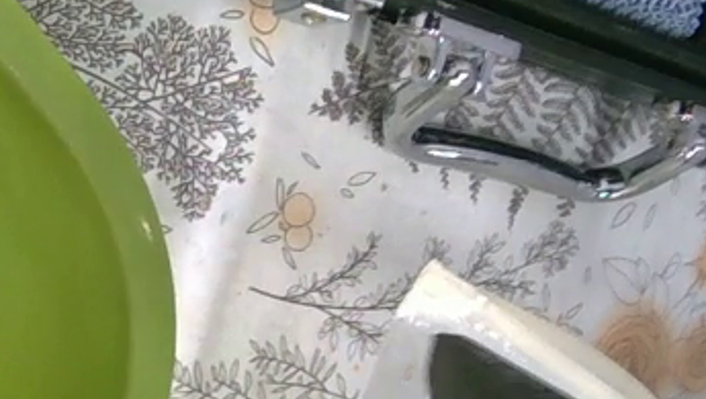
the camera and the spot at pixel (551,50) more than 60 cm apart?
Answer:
Nope.
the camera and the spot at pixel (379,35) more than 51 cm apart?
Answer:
Nope.
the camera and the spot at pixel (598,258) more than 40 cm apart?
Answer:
Nope.
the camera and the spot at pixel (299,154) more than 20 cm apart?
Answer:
Yep.
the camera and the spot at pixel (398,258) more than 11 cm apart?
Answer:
Yep.
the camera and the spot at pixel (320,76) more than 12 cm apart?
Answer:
Yep.
